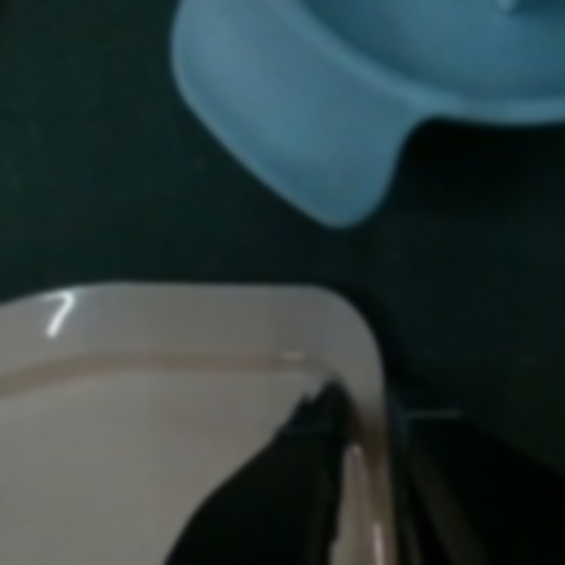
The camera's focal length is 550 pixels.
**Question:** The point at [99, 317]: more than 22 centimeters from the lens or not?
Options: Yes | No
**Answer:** No

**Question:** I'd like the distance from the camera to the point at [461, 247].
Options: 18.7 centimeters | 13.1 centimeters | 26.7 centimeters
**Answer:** 13.1 centimeters

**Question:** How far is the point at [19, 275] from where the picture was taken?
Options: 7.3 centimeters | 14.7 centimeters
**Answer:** 14.7 centimeters

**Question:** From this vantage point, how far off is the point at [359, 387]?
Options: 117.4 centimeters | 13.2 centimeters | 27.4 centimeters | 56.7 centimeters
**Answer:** 13.2 centimeters

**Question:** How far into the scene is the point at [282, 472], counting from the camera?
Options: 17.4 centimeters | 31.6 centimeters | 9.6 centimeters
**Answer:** 9.6 centimeters

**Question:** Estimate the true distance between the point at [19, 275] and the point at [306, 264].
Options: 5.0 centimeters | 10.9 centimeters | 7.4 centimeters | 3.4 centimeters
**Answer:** 7.4 centimeters

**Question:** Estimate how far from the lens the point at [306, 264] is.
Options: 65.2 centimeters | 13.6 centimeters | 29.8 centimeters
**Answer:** 13.6 centimeters

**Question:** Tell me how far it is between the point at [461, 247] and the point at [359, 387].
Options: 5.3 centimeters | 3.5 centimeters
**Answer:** 3.5 centimeters

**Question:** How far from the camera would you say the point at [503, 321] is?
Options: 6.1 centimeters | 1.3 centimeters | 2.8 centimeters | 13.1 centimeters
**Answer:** 13.1 centimeters

